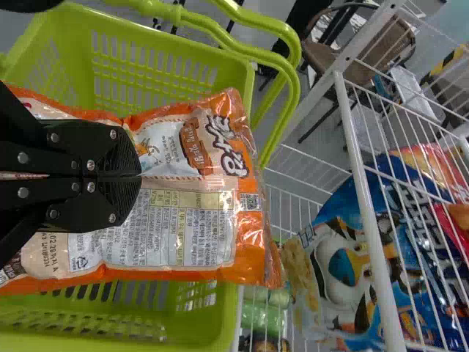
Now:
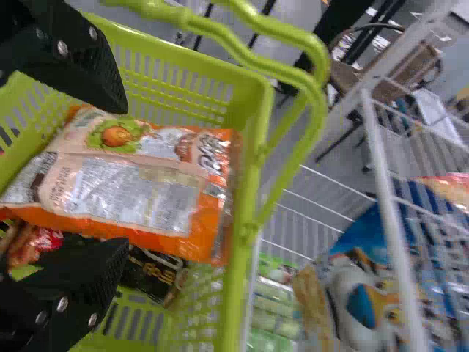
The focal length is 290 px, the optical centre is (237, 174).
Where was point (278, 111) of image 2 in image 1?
[259, 94]
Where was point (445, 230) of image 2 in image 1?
[413, 195]
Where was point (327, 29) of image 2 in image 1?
[305, 10]
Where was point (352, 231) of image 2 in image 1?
[333, 202]
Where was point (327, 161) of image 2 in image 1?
[309, 140]
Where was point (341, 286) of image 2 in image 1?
[324, 252]
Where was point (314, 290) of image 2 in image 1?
[300, 257]
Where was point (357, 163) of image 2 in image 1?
[338, 142]
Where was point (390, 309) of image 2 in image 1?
[366, 268]
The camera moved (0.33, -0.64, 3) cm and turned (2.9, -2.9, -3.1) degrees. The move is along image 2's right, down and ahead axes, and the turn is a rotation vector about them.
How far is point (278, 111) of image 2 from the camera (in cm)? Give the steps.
In image 1: (259, 94)
Lens distortion: small
Corrected for the turn = (259, 94) rotated by (-2.9, 2.9, 3.1) degrees = (277, 111)
Disparity in x = 277 − 278 = -1 px, too small to triangulate
Depth by eye ≈ 202.9 cm
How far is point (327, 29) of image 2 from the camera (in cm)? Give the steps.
In image 1: (305, 10)
Lens distortion: small
Corrected for the turn = (305, 10) rotated by (-2.9, 2.9, 3.1) degrees = (327, 31)
Disparity in y = 31 − 29 = 2 px, too small to triangulate
Depth by eye ≈ 184.8 cm
